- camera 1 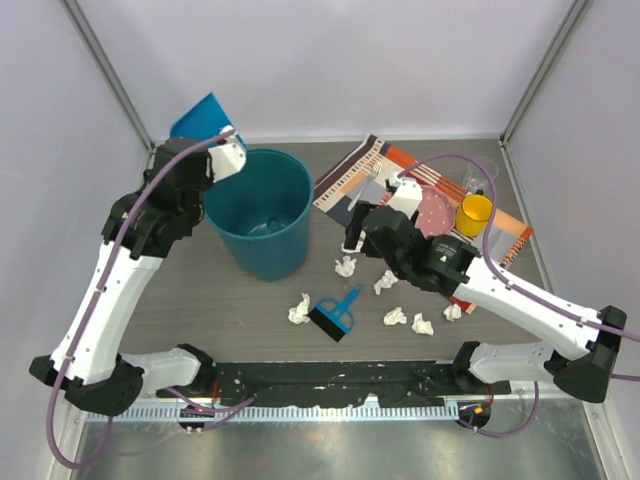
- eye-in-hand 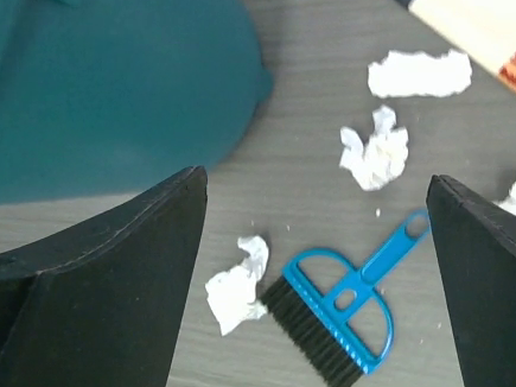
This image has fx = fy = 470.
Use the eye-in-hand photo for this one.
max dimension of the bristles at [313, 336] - 9.9 centimeters
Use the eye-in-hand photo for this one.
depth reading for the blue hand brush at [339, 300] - 37.9 centimeters
